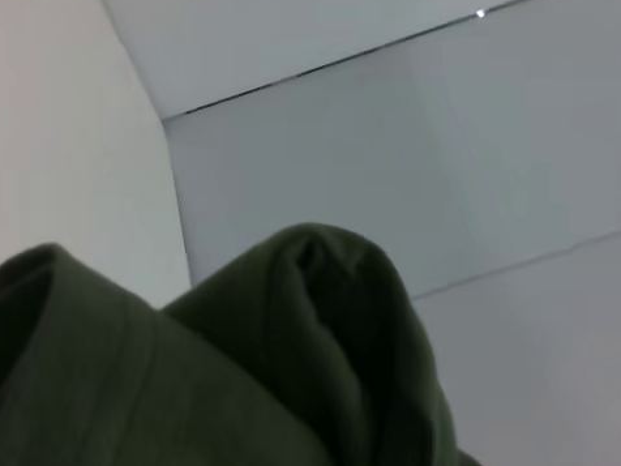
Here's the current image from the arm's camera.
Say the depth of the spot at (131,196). 75.6 centimeters
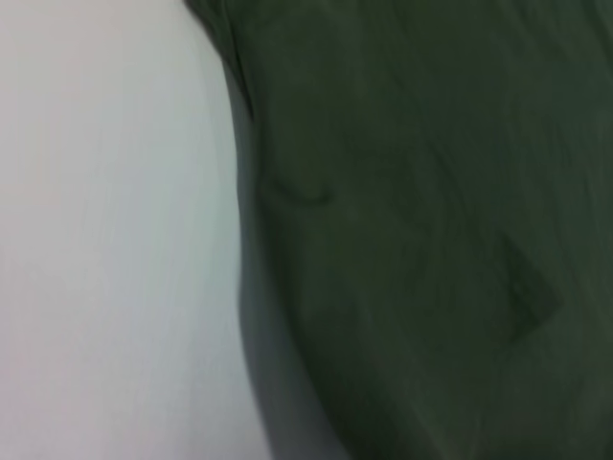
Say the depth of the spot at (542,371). 28.2 centimeters
